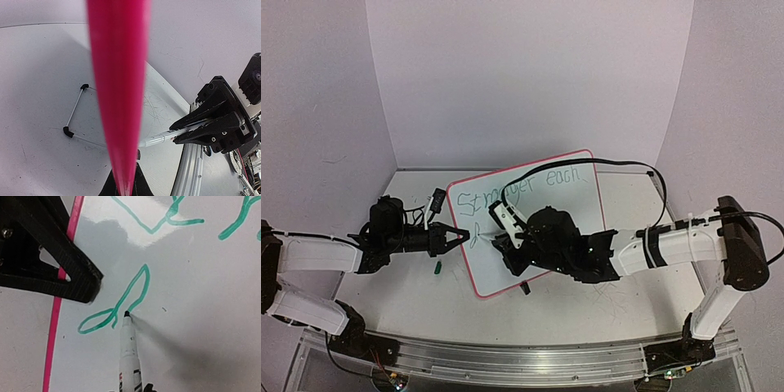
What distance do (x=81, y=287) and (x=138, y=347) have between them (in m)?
0.05

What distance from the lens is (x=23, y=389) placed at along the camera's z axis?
0.25 m

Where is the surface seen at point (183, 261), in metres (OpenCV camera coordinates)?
(0.026, -0.016, 0.116)

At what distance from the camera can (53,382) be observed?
0.553 feet

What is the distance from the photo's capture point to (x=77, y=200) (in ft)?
0.41

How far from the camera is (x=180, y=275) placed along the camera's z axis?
11.8 cm

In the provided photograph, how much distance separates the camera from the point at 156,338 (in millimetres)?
131

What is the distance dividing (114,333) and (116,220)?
64 millimetres

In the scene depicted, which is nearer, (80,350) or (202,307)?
(202,307)

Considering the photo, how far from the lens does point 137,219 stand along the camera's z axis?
11.7 cm

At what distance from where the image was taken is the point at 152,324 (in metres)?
0.13

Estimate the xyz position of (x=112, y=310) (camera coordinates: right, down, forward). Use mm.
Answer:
(-10, 9, 136)

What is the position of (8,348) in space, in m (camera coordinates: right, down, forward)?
(-0.161, 0.074, 0.283)

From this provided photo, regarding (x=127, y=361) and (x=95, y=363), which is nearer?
(x=127, y=361)

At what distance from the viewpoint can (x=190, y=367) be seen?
0.423ft

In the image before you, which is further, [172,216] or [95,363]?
[95,363]

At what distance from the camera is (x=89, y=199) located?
0.12m

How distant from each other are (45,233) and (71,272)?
1.02 inches

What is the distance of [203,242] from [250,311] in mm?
42

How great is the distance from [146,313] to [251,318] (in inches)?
2.21

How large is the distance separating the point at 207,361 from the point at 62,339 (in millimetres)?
93
